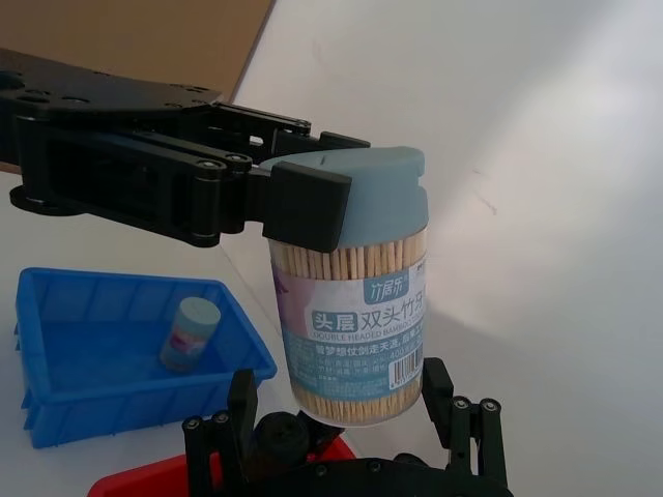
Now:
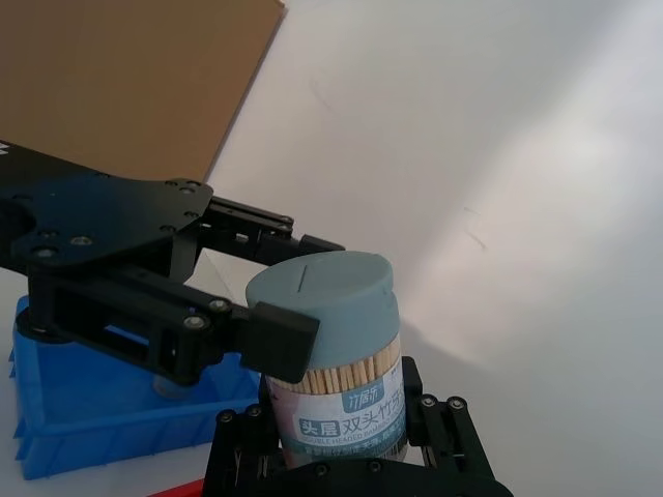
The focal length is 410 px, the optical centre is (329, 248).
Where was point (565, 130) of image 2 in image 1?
[580, 84]
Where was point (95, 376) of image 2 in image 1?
[101, 349]
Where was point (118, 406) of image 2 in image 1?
[125, 378]
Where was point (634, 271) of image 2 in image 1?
[654, 227]
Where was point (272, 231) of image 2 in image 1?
moved
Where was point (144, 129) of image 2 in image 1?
hidden
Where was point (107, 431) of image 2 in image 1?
[114, 400]
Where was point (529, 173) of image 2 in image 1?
[542, 130]
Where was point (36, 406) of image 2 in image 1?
[41, 375]
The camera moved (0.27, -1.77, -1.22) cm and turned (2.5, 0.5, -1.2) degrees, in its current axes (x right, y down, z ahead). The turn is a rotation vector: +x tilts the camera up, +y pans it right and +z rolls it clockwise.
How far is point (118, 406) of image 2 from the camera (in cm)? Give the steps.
In image 1: (125, 378)
Lens distortion: small
Corrected for the turn = (125, 378) rotated by (-2.5, -0.5, 1.2) degrees = (115, 394)
Shift in y = 394 − 406 = -12 px
Pixels from centre = 394 − 248 = 146 px
Depth = (focal length × move down − pixels from centre × move ahead) / shift = (410 × (-1.77) − 146 × (-1.22)) / (-12) = (-725.7 − (-178.12)) / (-12) = -547.58 / (-12) = 45.6 cm
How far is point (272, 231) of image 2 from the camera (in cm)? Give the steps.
In image 1: it moved, so can't triangulate
Estimated depth ≈ 17.9 cm
